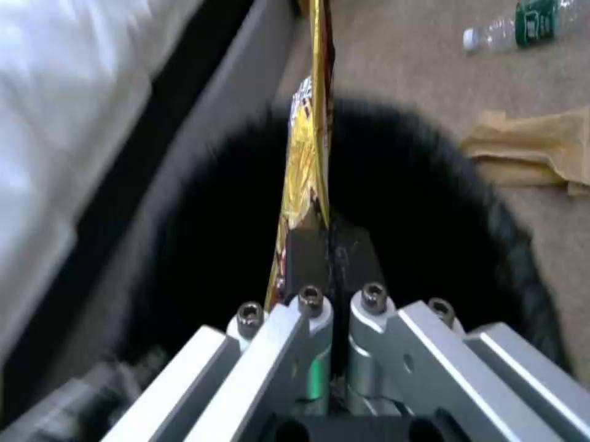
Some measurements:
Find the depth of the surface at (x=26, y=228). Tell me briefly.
45.4 cm from the camera.
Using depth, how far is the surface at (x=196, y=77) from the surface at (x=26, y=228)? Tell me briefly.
About 48.4 cm, straight-line.
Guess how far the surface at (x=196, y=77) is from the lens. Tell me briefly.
Roughly 80.4 cm from the viewpoint.
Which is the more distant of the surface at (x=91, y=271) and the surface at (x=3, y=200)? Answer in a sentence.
The surface at (x=91, y=271) is more distant.
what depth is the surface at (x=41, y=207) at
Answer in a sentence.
It's 47.1 cm away.
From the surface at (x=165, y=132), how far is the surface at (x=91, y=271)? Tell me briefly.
Close to 29.3 cm.
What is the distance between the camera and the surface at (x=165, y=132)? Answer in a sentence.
I'd estimate 73.8 cm.
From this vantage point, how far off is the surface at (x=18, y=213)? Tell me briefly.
Roughly 44.7 cm from the viewpoint.
